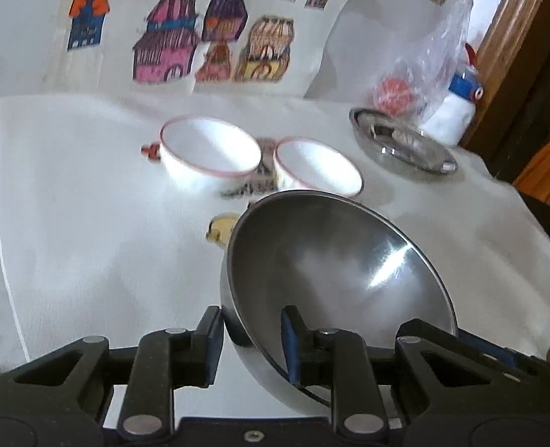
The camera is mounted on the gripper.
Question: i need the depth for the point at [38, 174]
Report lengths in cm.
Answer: About 26.2 cm.

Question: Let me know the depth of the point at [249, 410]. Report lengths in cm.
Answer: About 19.3 cm from the camera.

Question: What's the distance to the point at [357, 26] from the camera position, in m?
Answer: Roughly 0.530 m.

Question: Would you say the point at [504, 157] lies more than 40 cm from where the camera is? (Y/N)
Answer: Y

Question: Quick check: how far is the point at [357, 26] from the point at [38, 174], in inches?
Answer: Approximately 19.7 in.

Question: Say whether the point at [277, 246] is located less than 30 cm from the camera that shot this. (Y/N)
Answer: Y

